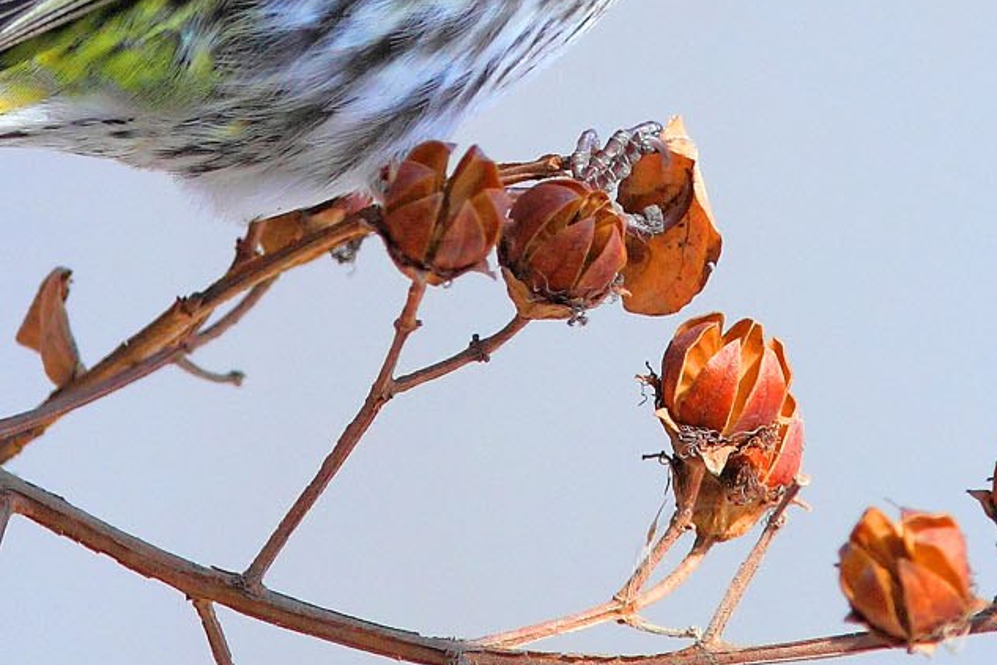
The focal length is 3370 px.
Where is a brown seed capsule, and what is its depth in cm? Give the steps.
Location: (676, 229)
Endpoints: (665, 314), (671, 117)
Span in the image = √((671 − 665)² + (314 − 117)²) = 197 px
Physical span ≈ 1.5 cm
Depth = focal length × physical span ÷ span in the image = 3370 × 1.5 ÷ 197 = 25.7 cm
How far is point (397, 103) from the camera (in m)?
0.326
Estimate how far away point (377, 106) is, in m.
0.325
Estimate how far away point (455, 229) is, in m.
0.260
